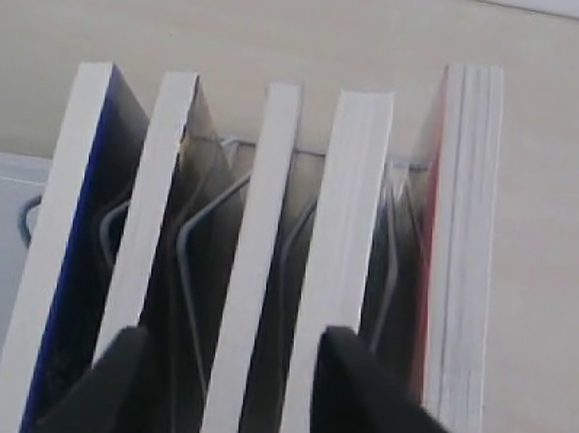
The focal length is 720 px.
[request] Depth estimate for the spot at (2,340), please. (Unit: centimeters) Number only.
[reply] 42.8
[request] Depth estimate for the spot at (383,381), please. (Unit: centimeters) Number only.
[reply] 9.9
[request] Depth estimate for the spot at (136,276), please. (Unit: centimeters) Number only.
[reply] 21.9
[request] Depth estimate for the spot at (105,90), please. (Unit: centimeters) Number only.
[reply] 22.6
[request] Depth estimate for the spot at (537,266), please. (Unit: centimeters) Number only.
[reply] 41.5
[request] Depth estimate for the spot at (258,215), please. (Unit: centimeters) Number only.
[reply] 22.2
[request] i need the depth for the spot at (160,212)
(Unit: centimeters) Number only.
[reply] 22.3
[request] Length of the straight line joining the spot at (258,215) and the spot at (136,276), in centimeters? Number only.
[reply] 4.2
